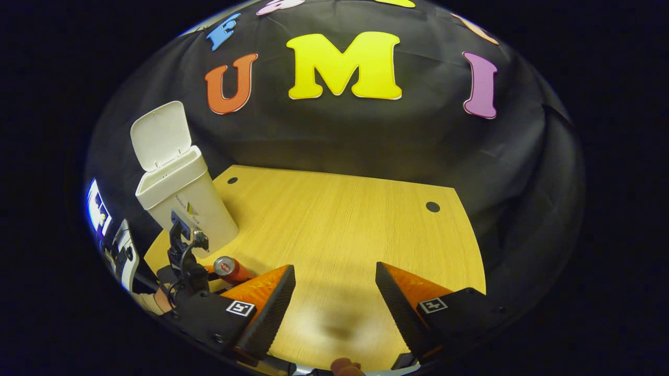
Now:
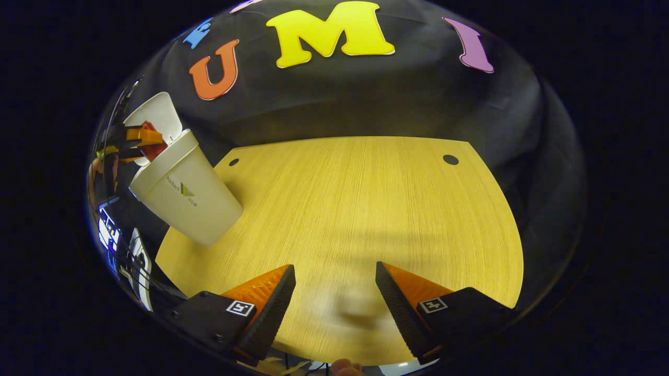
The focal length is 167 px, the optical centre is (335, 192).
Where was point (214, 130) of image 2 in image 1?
[218, 144]
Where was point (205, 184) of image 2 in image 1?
[208, 204]
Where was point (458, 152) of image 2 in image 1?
[441, 199]
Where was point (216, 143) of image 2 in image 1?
[217, 156]
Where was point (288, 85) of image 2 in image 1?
[296, 117]
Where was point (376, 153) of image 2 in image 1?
[365, 195]
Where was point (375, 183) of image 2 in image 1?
[360, 223]
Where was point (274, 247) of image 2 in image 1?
[266, 270]
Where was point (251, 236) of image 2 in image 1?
[245, 257]
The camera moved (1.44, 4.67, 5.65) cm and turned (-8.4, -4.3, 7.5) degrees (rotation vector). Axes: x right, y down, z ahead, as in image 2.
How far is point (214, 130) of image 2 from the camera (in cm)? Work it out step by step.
Same point in image 1: (218, 144)
Lens distortion: too large to triangulate
Depth by eye: about 58.9 cm
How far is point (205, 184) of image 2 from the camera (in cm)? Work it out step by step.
Same point in image 1: (208, 204)
Lens distortion: too large to triangulate
Depth by eye: about 28.2 cm
